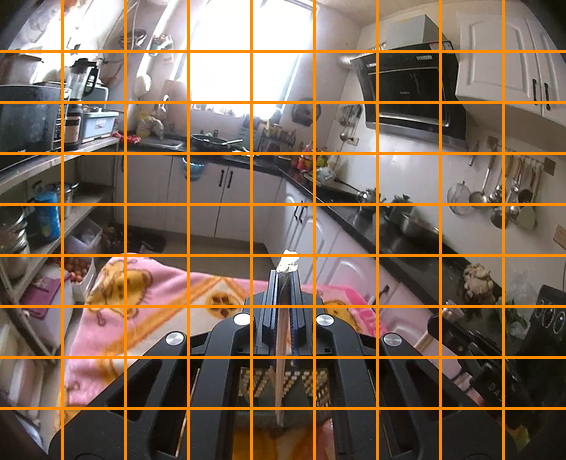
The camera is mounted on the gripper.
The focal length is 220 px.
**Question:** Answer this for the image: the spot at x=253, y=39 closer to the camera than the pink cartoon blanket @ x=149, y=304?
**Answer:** nope

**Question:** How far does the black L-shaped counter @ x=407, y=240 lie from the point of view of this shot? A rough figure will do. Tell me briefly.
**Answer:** That's 0.9 m.

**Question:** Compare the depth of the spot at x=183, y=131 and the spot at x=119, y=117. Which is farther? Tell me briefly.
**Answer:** The spot at x=183, y=131 sits farther back.

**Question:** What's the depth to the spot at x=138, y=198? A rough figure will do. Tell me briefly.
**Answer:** Roughly 1.3 m from the viewpoint.

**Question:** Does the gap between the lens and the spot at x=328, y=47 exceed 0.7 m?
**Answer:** yep

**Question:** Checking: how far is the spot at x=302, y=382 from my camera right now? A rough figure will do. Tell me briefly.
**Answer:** About 0.3 m.

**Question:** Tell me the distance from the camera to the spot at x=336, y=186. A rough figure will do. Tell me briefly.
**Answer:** About 1.4 m.

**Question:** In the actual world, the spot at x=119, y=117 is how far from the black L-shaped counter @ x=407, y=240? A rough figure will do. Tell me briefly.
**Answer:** Approximately 2.0 m.

